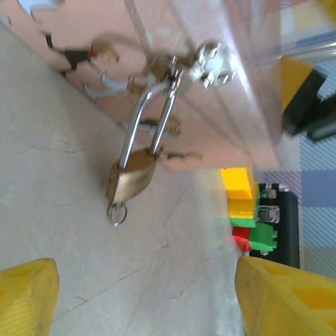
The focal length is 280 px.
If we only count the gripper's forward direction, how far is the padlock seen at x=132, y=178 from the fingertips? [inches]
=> 2.3 inches
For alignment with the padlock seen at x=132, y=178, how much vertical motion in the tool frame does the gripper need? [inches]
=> Up: 0.2 inches
